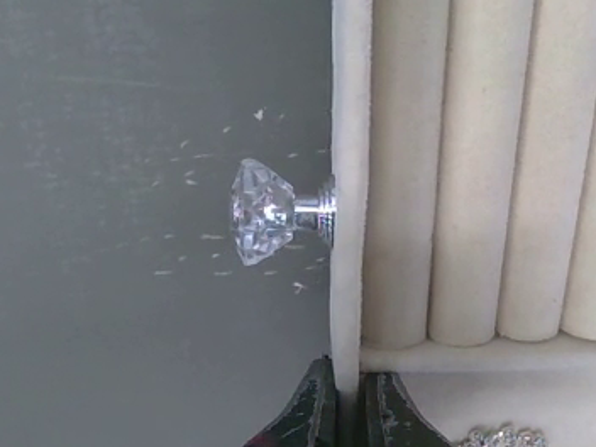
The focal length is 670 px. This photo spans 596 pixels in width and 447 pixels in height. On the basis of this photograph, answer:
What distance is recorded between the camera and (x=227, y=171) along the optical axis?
0.208 metres

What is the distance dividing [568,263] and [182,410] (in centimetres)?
14.1

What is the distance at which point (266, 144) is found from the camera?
0.205 meters

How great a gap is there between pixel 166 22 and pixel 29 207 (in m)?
0.069

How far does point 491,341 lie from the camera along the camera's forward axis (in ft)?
0.588

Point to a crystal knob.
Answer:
(263, 210)

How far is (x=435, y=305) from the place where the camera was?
6.96 inches

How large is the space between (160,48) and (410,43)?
0.074 metres

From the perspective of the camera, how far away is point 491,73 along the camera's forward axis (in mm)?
161

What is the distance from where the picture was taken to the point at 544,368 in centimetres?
17.1

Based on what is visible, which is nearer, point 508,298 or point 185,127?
point 508,298

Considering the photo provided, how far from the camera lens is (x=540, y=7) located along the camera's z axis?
0.522ft

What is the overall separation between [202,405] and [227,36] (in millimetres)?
124

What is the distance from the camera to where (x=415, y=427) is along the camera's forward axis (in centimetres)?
10.1

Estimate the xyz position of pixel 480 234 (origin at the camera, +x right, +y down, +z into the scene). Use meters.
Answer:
(0.048, 0.003, 0.170)

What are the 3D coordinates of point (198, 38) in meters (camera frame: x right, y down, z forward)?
(-0.027, -0.051, 0.195)

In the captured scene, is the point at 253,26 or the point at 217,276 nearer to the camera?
the point at 253,26

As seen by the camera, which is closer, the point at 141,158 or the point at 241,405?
the point at 141,158
